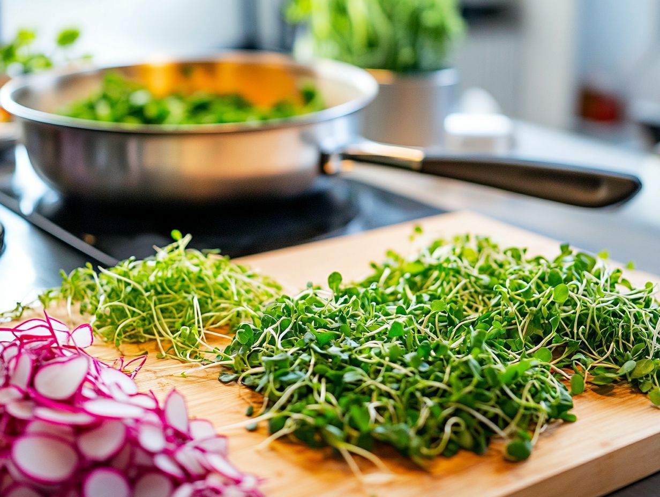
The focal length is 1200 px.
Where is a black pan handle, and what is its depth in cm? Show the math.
Position in the image: (509, 175)
Opposite edges: (343, 151), (638, 190)
Apparent span = sqrt((638 - 343)^2 + (190 - 151)^2) = 298 px
Real span: about 18.1 cm
Distance from the camera = focal length * real span / apparent span = 1200 * 18.1 / 298 = 72.9 cm
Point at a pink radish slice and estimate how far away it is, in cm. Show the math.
Position in the image: (44, 458)
Opposite edges: (11, 449), (75, 467)
Apparent span = sqrt((75 - 11)^2 + (467 - 449)^2) = 66 px
Real span: about 2.9 cm
Distance from the camera = focal length * real span / apparent span = 1200 * 2.9 / 66 = 52.7 cm
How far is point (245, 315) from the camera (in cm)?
65.3
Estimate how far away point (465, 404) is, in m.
0.559
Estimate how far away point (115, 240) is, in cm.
74.8
